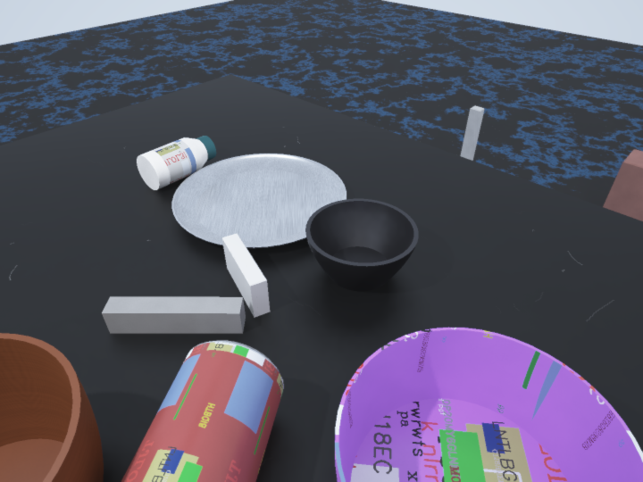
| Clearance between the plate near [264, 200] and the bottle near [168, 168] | 0.6 centimetres |
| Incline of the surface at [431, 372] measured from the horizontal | 81 degrees |
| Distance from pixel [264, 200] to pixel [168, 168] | 11.7 centimetres |
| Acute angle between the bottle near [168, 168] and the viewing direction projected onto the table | 41 degrees |
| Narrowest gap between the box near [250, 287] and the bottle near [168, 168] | 15.9 centimetres |
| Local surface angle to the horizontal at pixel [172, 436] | 12 degrees |
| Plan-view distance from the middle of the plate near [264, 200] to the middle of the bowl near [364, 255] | 15.0 centimetres |
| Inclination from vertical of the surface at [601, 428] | 3 degrees |
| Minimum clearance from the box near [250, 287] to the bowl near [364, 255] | 4.7 centimetres |
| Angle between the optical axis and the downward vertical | 52 degrees |
